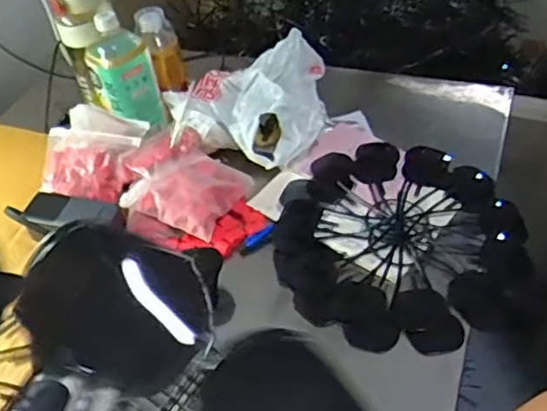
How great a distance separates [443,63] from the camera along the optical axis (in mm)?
1424

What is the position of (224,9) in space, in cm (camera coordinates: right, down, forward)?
(-15.0, -60.0, 192.1)

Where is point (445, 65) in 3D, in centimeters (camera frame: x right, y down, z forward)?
(39.2, -31.7, 142.4)

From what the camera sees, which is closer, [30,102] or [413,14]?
[30,102]

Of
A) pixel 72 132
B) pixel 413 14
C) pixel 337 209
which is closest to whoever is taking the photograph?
pixel 337 209

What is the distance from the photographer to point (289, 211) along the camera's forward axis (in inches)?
33.75

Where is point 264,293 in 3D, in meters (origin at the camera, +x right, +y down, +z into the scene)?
(-0.015, 0.156, 1.117)

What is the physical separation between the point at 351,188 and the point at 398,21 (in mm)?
913

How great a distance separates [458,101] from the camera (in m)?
1.08

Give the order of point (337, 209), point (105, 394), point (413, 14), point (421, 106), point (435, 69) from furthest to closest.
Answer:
point (413, 14) → point (435, 69) → point (421, 106) → point (337, 209) → point (105, 394)

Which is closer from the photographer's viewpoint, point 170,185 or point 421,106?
point 170,185

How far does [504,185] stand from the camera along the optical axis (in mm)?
1340

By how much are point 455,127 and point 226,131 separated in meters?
0.43

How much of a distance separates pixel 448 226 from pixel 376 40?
0.71 m

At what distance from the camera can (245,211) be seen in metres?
0.88

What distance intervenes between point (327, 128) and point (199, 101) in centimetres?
21.0

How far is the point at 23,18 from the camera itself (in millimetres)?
1240

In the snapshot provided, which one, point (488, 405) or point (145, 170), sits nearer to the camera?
point (145, 170)

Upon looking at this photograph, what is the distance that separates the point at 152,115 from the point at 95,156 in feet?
0.40

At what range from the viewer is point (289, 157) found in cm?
93.2

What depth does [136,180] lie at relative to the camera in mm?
903

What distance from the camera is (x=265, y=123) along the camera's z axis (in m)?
0.96

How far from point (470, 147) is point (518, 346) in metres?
0.58
